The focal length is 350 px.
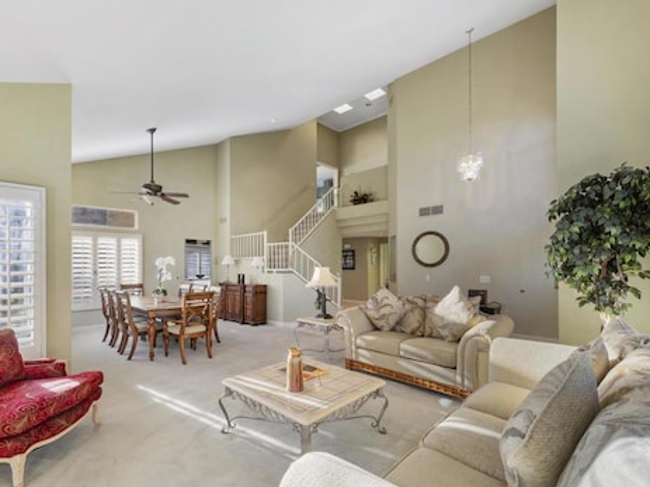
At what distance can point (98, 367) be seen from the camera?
4089 millimetres

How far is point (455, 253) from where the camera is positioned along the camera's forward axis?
665 cm

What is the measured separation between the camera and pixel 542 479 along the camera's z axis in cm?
118

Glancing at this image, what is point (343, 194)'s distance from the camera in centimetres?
1103

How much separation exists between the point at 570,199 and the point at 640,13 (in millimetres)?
1948

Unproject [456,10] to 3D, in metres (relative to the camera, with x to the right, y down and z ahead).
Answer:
(1.72, -3.11, 4.99)

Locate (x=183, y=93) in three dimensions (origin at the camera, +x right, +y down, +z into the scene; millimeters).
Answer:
(-1917, -1988, 4526)

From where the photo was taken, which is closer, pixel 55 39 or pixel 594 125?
pixel 55 39

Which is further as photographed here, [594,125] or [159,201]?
[159,201]

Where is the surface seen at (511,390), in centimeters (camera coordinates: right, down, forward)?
(121, 98, 239)

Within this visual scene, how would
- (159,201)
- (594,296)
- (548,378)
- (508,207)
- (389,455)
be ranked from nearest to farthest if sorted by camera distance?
1. (548,378)
2. (389,455)
3. (594,296)
4. (508,207)
5. (159,201)

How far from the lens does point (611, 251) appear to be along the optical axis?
10.4 ft

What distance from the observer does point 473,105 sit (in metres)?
6.62

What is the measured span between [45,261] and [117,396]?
148 cm

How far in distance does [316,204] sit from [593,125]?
21.8 ft

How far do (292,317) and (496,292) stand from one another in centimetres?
390

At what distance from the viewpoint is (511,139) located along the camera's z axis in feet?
20.6

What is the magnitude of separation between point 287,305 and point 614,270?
5333mm

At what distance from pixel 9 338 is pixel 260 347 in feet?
11.0

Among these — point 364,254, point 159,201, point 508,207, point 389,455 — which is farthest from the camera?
point 364,254

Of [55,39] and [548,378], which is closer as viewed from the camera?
[548,378]

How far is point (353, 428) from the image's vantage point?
9.03ft

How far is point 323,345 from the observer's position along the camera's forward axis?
17.4 feet
